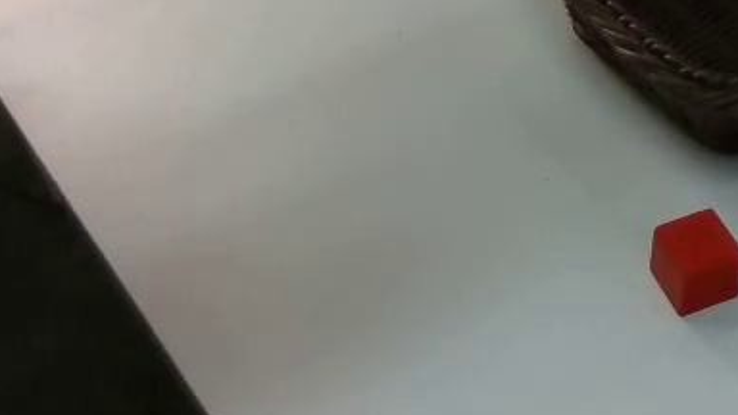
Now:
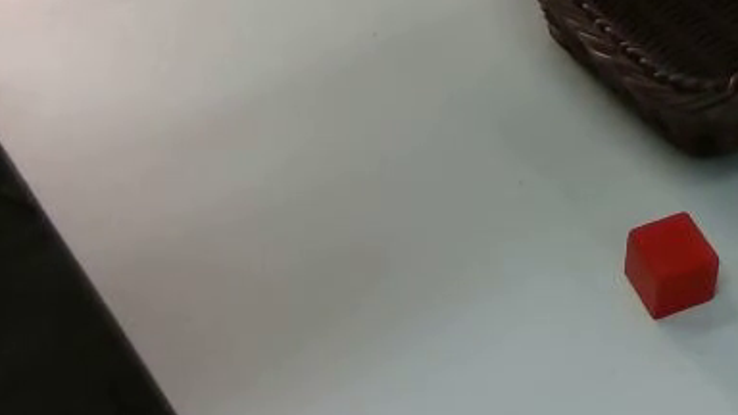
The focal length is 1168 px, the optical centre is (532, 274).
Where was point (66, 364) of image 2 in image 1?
[93, 362]
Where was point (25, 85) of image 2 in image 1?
[54, 86]
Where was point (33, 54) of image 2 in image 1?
[61, 56]
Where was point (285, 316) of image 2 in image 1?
[312, 314]
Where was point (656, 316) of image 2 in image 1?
[682, 313]
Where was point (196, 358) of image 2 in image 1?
[225, 356]
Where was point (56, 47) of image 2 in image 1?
[84, 48]
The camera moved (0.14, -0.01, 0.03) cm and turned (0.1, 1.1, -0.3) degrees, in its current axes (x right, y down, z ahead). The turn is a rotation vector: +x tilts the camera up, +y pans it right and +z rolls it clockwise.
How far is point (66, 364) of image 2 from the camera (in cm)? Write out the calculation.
In image 1: (93, 362)
Lens distortion: small
With the camera's turn undone = (93, 362) rotated by (-0.1, -1.1, 0.3) degrees = (67, 362)
Parallax in y = 362 - 364 = -2 px, too small to triangulate
Estimated depth ≈ 150.8 cm
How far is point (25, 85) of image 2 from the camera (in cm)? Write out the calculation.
In image 1: (54, 86)
Lens distortion: small
With the camera's turn undone = (54, 86) rotated by (-0.1, -1.1, 0.3) degrees = (29, 84)
Parallax in x = 29 - 25 = 4 px, too small to triangulate
Estimated depth ≈ 60.0 cm
